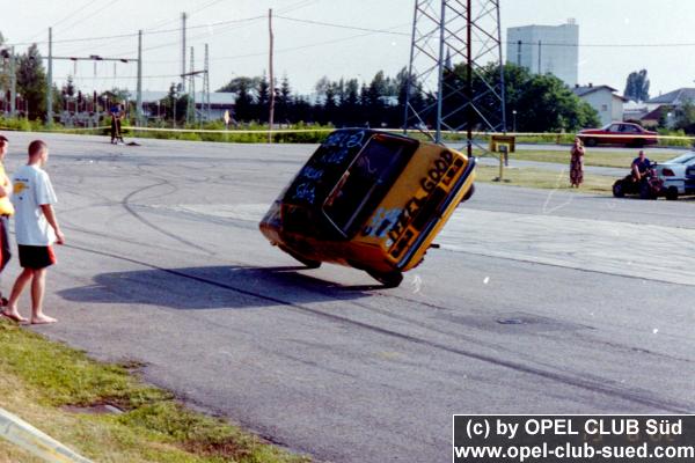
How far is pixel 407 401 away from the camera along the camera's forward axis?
25.5 ft

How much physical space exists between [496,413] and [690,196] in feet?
90.9

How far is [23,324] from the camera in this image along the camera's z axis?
10.4 m

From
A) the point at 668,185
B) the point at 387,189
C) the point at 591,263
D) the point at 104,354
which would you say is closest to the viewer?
the point at 104,354

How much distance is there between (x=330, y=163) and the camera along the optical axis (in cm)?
1298

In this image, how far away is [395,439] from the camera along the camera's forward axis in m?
6.88

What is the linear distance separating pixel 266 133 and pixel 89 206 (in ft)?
140

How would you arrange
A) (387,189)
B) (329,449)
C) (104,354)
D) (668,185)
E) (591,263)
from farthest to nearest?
(668,185) > (591,263) > (387,189) > (104,354) > (329,449)

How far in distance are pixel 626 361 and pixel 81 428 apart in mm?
4683

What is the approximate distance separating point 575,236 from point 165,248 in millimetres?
7407

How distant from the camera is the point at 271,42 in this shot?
78.4 m

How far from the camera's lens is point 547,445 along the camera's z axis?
21.6ft

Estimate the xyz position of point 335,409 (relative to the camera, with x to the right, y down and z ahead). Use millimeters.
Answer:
(-84, 1222, 7555)

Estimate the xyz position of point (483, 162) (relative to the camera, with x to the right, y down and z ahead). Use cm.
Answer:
(625, -316, 5047)

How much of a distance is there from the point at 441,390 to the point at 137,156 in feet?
108

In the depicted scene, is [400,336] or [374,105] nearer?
[400,336]

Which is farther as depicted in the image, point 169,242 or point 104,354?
point 169,242

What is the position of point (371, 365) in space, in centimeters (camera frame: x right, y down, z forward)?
(19, 108, 888)

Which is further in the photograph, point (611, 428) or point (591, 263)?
point (591, 263)

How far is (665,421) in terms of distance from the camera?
7.18m

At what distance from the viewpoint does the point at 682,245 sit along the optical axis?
60.5 ft

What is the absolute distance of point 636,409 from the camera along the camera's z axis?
7.55m

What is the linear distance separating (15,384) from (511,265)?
8826mm
